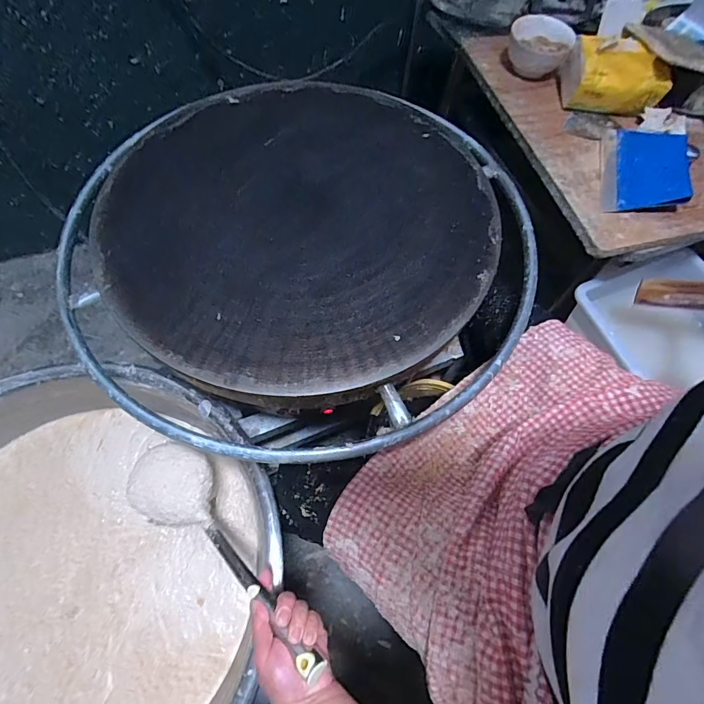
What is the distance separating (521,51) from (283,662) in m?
1.019

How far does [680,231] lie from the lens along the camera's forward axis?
24.60 inches

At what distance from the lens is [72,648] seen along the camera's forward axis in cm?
56.3

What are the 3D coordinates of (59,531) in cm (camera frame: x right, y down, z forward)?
(-45.4, 27.8, 62.1)

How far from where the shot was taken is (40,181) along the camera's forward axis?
1.017 meters

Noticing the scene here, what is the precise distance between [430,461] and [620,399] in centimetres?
25.1

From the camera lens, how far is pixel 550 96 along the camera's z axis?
2.480ft

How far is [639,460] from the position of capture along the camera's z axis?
272mm

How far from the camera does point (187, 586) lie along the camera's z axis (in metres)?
0.600

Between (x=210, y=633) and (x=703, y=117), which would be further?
(x=703, y=117)

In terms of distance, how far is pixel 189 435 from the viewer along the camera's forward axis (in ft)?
1.555

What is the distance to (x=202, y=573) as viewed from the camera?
1.996ft

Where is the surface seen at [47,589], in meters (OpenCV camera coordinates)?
(-0.449, 0.350, 0.590)

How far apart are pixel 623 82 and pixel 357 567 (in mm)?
863

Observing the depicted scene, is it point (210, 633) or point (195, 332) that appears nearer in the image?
point (195, 332)

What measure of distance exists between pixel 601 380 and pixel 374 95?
23.70 inches

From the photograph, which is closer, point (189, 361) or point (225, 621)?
point (189, 361)

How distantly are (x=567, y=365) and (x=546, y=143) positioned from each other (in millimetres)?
407

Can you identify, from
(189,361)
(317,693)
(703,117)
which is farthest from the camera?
(703,117)

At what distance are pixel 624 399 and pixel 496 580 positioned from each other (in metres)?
0.273

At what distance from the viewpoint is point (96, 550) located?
2.022ft

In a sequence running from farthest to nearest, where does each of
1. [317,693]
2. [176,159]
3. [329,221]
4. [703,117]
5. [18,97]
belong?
[18,97] → [703,117] → [176,159] → [329,221] → [317,693]

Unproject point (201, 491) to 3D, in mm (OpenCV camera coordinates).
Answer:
(-213, 197, 566)
